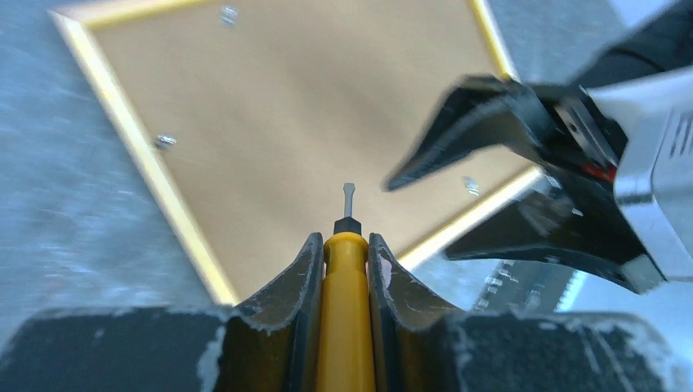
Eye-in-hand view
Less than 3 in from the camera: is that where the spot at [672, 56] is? Nope
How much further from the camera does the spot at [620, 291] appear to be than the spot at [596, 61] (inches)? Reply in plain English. The front-to-back separation from the spot at [596, 61] back to the spot at [620, 291] is 14.6 in.
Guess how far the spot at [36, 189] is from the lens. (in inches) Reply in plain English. Relative to the camera, the spot at [36, 189] sits at a depth of 10.7 in.
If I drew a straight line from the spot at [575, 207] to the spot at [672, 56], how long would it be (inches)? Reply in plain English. distance from the spot at [575, 207] to the spot at [672, 56] is roughly 3.2 in
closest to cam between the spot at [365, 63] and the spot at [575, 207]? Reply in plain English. Comparing the spot at [365, 63] with the spot at [575, 207], the nearer to the camera is the spot at [575, 207].
